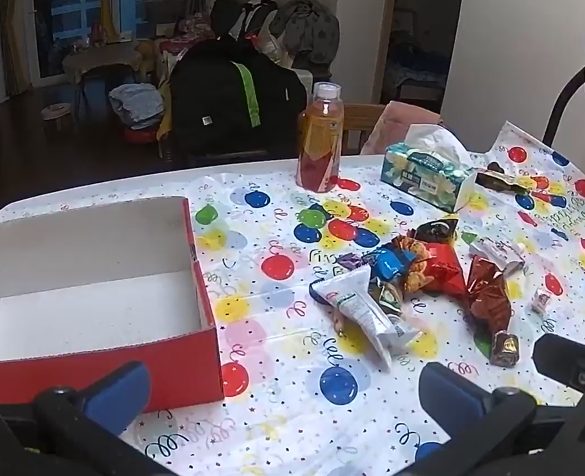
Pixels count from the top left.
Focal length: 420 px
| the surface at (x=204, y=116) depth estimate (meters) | 2.0 |
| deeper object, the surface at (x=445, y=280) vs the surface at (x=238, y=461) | surface at (x=445, y=280) |
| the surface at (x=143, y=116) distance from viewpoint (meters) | 2.5 |
